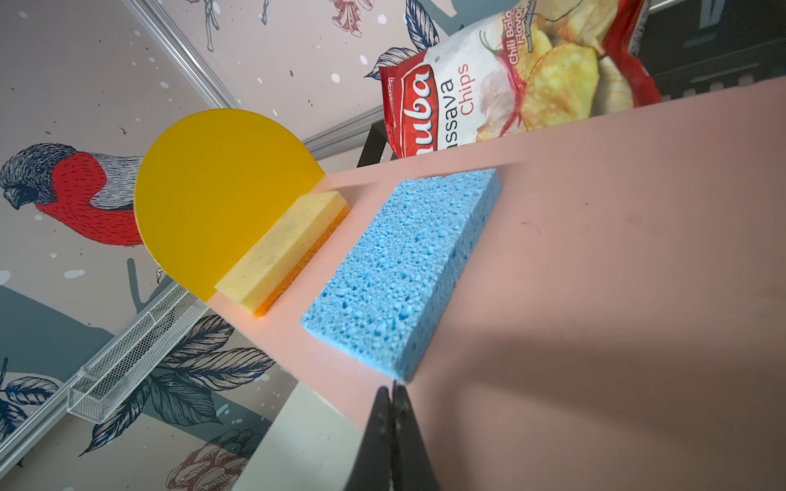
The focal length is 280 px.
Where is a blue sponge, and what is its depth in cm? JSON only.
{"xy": [403, 272], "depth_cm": 14.0}
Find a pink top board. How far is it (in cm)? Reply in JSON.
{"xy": [617, 255], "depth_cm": 10.6}
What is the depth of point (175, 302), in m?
0.550
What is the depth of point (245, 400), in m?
0.694
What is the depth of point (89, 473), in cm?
50.2
